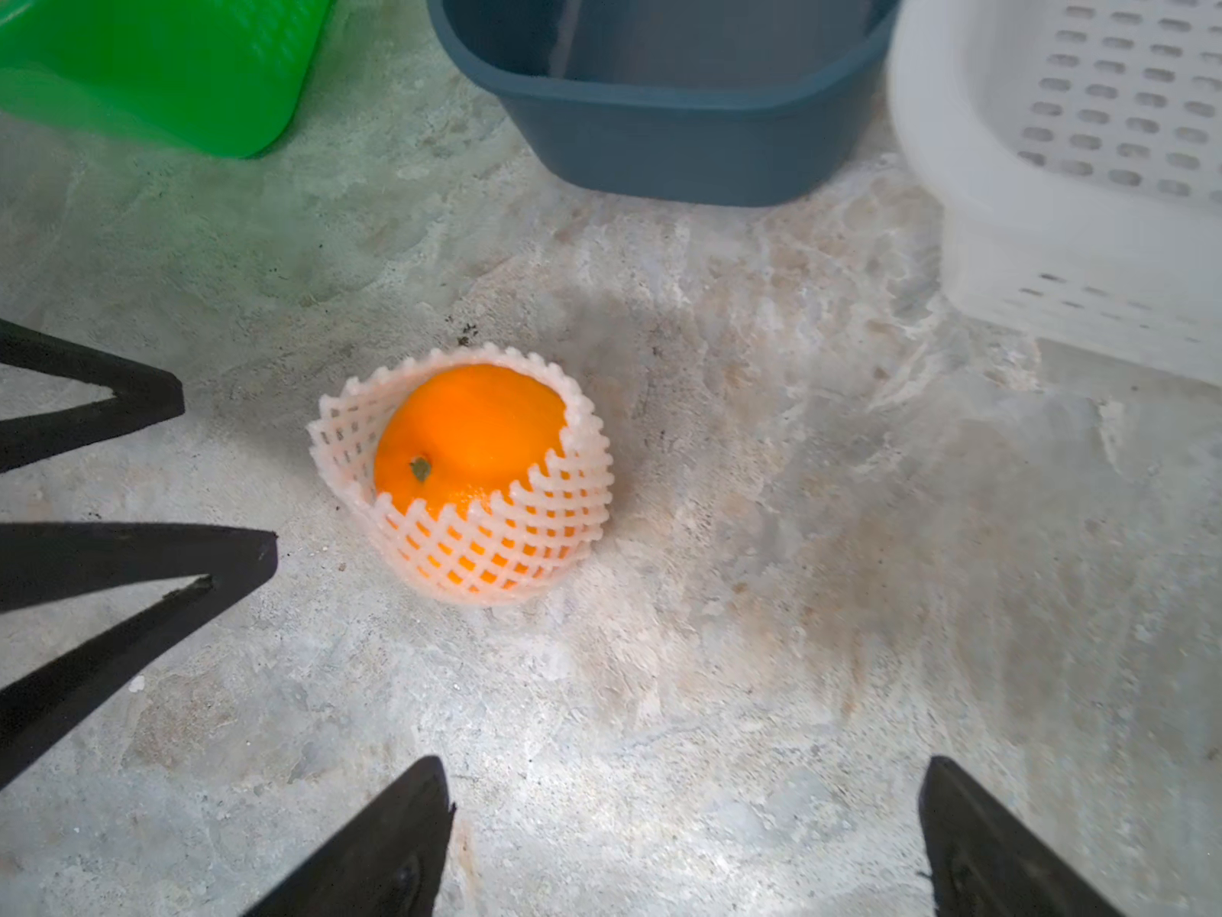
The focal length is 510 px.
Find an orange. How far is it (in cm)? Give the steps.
Location: (473, 428)
Opposite edges: (382, 436), (560, 445)
Size in the image = √((560 - 382)² + (445 - 436)²) = 178 px
Real size ≈ 6.3 cm
Depth = focal length × real size / size in the image = 510 × 6.3 / 178 = 18.1 cm
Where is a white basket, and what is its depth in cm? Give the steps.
Location: (488, 558)
Opposite edges: (371, 541), (576, 384)
Size in the image = √((576 - 371)² + (541 - 384)²) = 258 px
Real size ≈ 8.1 cm
Depth = focal length × real size / size in the image = 510 × 8.1 / 258 = 16.0 cm
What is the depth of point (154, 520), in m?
0.255
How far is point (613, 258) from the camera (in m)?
0.226
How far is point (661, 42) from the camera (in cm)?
23.2
